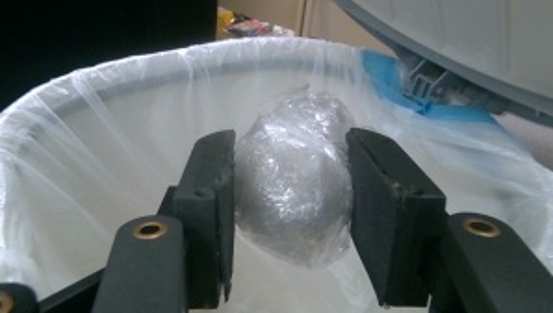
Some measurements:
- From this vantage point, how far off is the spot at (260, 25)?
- Looks like 162.6 cm.
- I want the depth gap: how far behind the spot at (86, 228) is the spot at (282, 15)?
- The spot at (282, 15) is 140.4 cm farther back.
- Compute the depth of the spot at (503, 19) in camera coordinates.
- Maybe 14.8 cm.
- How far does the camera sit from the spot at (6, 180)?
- Depth: 13.7 cm.
